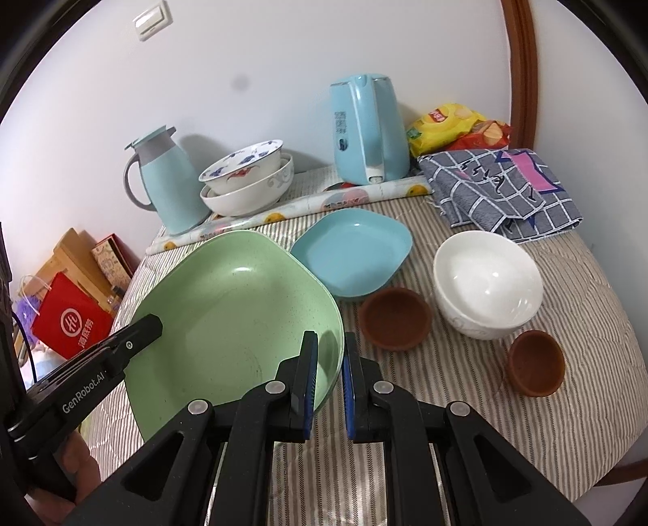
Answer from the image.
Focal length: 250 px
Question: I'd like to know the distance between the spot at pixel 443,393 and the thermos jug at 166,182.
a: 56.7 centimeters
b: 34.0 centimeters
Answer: a

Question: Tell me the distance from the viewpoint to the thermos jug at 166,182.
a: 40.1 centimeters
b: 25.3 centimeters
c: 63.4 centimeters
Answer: a

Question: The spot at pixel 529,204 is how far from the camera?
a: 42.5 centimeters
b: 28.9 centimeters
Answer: b

